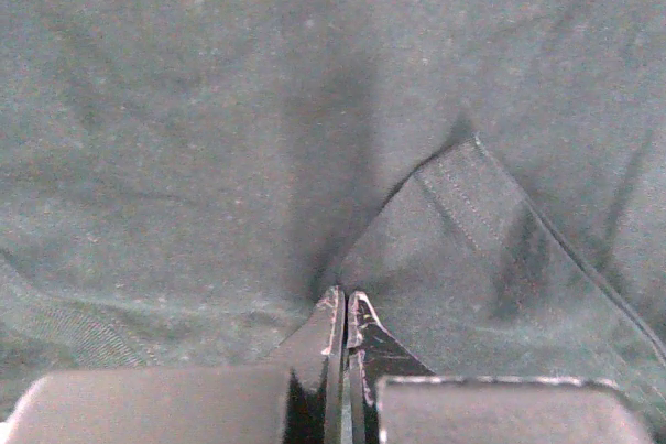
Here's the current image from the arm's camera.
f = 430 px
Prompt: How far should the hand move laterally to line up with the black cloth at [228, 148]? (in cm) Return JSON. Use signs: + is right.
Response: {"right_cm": -3.7}

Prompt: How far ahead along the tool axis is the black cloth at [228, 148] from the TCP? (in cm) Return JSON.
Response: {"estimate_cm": 2.8}

